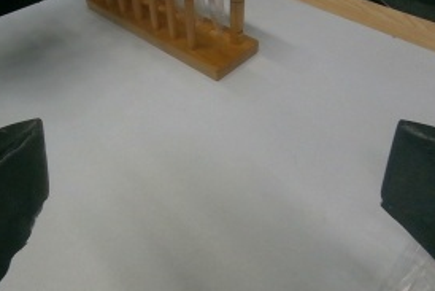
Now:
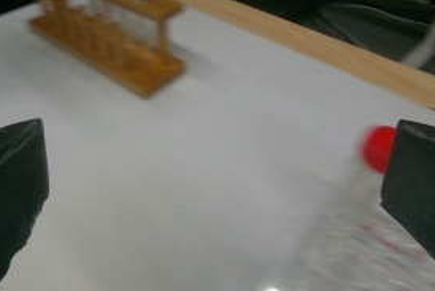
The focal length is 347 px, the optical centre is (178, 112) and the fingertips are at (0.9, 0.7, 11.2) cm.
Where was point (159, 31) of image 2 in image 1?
[233, 6]
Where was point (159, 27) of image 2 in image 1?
[233, 3]
